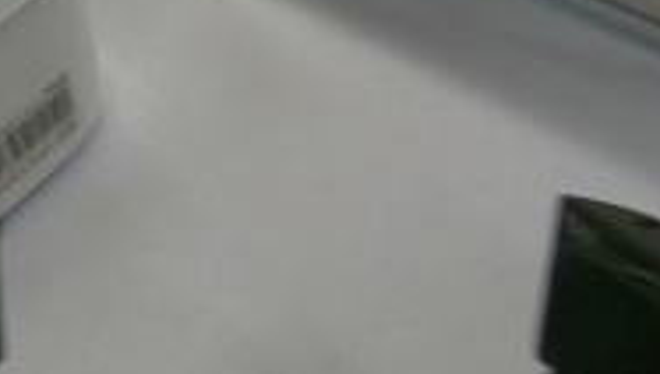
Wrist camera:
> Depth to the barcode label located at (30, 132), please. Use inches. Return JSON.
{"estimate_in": 6.4}
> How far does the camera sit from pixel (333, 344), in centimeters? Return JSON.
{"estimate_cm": 15.9}
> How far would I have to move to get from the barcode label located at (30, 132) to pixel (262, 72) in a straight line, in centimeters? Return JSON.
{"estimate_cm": 6.4}
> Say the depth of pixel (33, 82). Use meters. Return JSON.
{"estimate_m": 0.155}
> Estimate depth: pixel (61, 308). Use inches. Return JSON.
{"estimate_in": 6.2}
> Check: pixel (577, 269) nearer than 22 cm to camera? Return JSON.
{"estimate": true}
